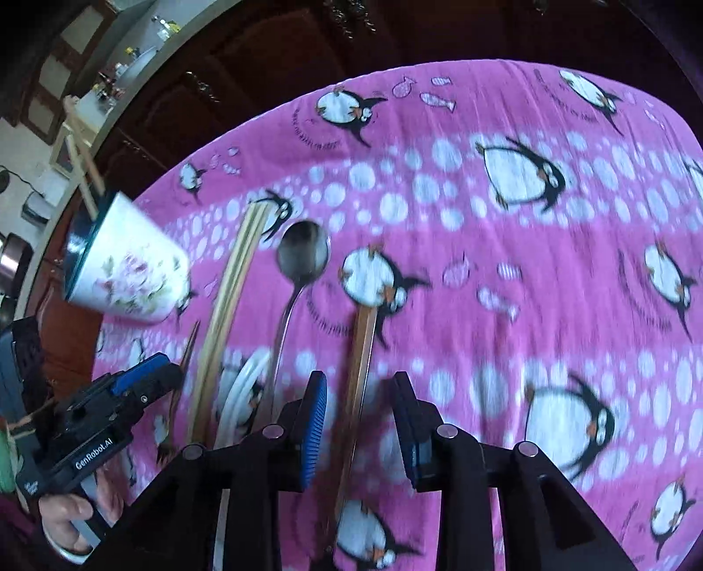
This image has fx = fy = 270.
I'd like to know how much farther point (x=247, y=96) is than point (x=346, y=169) from where the camera is. -> The gap is 32.8 cm.
Which object, point (x=204, y=241) or point (x=434, y=524), has more distance to the camera? -> Probably point (x=204, y=241).
Please compare point (x=182, y=216) and point (x=462, y=478) and say which is nearer to the camera. -> It looks like point (x=462, y=478) is nearer.
is the camera less than 5 cm away from point (x=431, y=389)
Return a boolean. -> False
